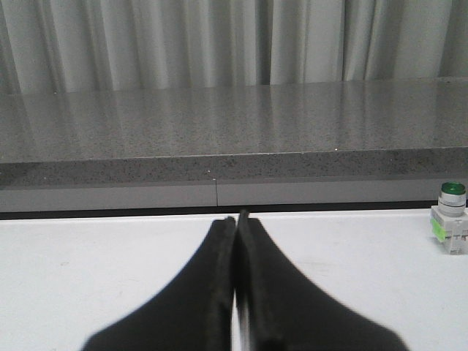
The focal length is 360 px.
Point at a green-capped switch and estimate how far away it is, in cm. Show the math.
Position in the image: (451, 227)
Opposite edges: (448, 182), (448, 253)
Size in pixels = 253 − 182 = 71 px
Real size ≈ 8.5 cm
Distance from the camera = focal length × real size / size in pixels = 360 × 8.5 / 71 = 43.1 cm
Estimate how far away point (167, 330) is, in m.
0.061
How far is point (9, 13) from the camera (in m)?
1.076
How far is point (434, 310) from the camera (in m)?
0.350
